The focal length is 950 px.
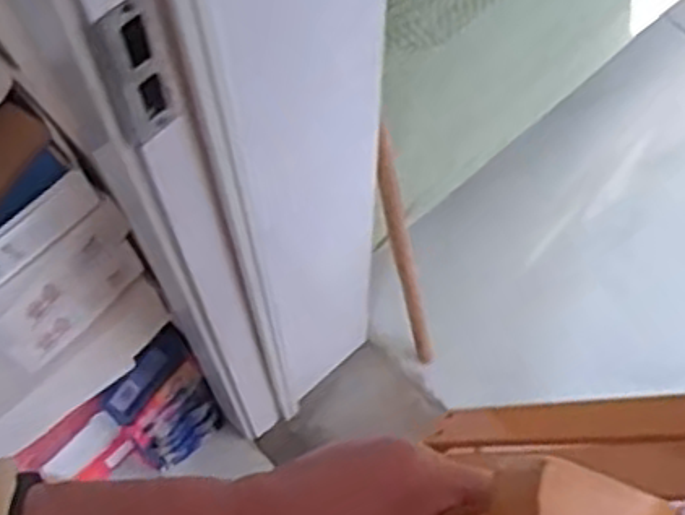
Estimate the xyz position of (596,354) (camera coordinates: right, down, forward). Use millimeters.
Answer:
(410, 159, 1538)

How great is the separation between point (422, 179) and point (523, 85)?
0.173 meters

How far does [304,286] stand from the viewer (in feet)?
3.408

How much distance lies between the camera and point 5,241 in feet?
2.699

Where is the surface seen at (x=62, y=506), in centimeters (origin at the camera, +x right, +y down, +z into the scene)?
(-11.8, 10.5, 39.0)

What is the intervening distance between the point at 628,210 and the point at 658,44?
0.945 feet

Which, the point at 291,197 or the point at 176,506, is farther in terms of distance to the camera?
the point at 291,197

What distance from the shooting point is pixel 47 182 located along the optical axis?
2.739 ft

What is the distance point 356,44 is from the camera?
0.790m

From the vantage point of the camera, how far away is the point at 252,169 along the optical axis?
0.862 meters

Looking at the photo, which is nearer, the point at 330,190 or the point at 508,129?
the point at 330,190

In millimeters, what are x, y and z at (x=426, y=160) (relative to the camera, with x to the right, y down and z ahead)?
(105, -122, 1222)

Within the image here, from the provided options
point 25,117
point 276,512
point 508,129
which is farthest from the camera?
point 508,129

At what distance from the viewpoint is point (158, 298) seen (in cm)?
103.4

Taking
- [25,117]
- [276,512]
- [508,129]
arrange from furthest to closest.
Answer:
[508,129]
[25,117]
[276,512]

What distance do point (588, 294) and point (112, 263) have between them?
0.887 meters

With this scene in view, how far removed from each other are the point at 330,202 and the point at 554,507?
0.630 m

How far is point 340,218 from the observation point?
97.5 cm

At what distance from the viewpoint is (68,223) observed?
86.8 cm

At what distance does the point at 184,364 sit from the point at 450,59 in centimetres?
49.8

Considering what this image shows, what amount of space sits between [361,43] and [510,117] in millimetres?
565

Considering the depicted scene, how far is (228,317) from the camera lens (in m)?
1.018

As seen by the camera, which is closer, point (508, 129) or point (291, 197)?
point (291, 197)
